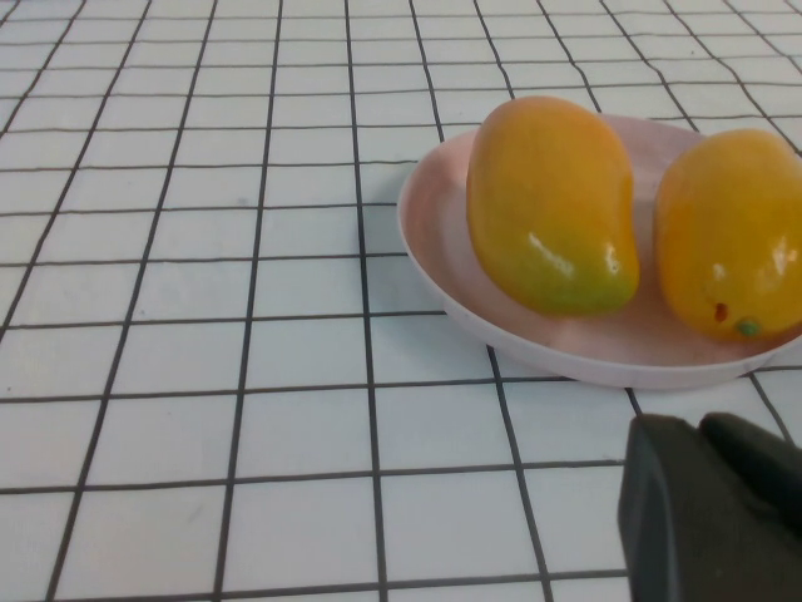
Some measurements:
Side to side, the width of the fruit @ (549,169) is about 6.4 cm.
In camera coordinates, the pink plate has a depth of 30.1 cm.
